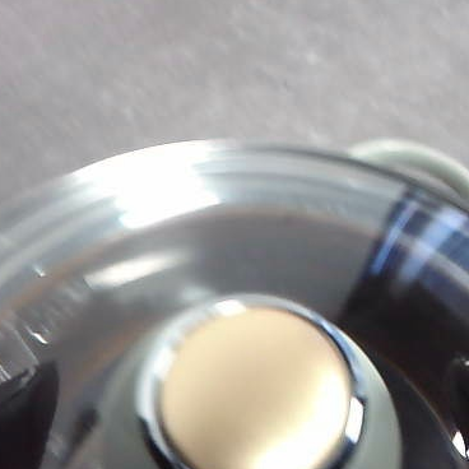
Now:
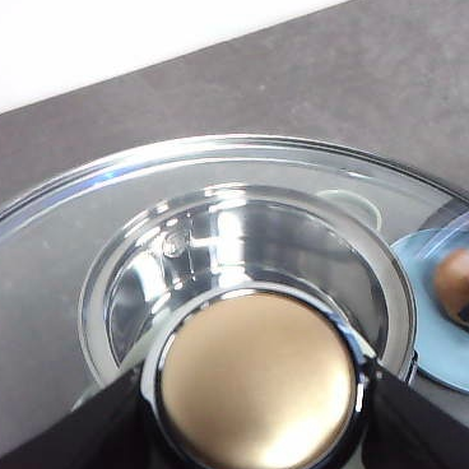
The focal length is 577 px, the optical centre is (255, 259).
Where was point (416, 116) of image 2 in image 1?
[419, 3]
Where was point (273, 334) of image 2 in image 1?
moved
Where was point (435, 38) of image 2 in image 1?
out of view
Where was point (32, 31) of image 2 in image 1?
out of view
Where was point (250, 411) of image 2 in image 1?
moved
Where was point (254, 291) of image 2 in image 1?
moved
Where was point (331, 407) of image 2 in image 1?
moved
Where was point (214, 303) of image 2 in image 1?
moved
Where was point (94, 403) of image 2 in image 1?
on the gripper
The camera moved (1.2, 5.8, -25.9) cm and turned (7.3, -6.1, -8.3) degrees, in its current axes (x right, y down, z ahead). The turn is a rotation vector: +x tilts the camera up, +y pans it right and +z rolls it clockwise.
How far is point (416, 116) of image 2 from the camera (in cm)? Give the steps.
Match in image 1: (419, 3)
Lens distortion: small
Corrected for the turn = (419, 3) rotated by (-7.3, 6.1, 8.3) degrees = (509, 109)
Shift in x = 509 − 416 = 93 px
Pixels from centre = 509 − 255 = 254 px
Depth = (focal length × move right − pixels from centre × move ahead) ÷ shift = (577 × 1.2 − 254 × (-25.9)) ÷ 93 = (692.4 − (-6578.6)) ÷ 93 = 7271 ÷ 93 = 78.2 cm
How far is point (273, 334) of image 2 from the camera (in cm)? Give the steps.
Match in image 1: it moved, so can't triangulate
Depth by eye ≈ 10.8 cm
